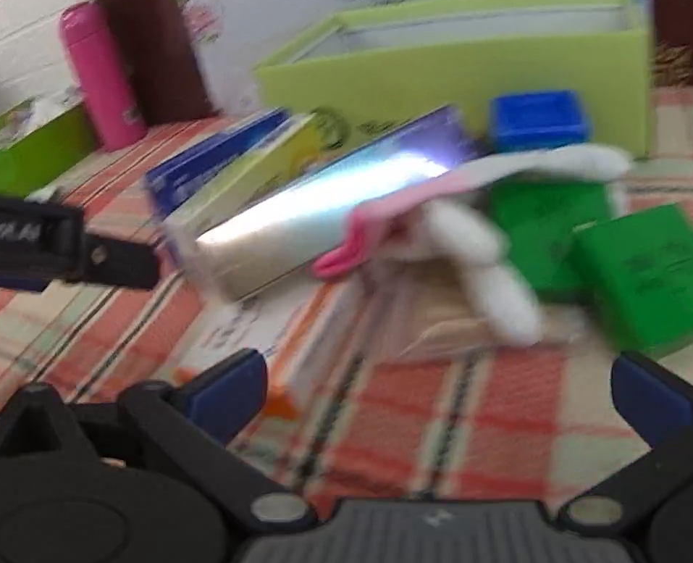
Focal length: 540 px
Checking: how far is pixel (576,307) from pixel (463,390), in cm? 6.1 centimeters
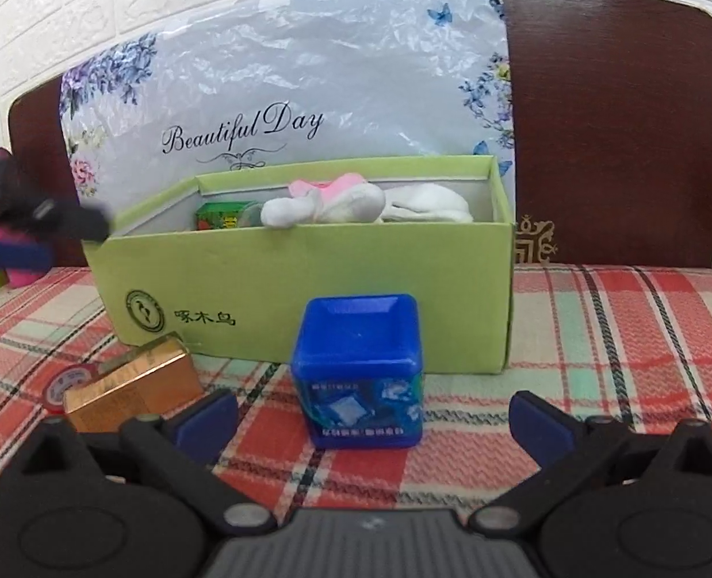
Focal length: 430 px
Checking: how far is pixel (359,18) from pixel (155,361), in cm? 28.6 centimeters
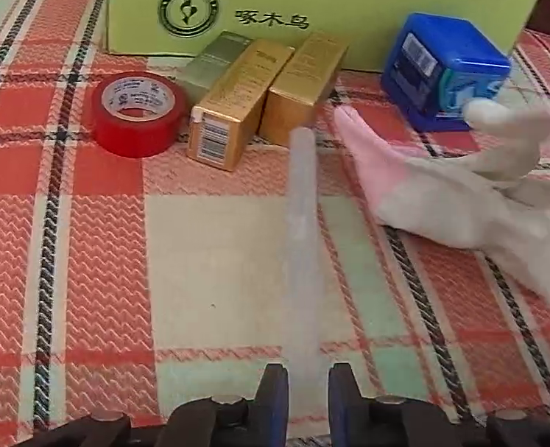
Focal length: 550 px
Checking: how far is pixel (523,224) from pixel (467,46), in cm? 12.4 centimeters
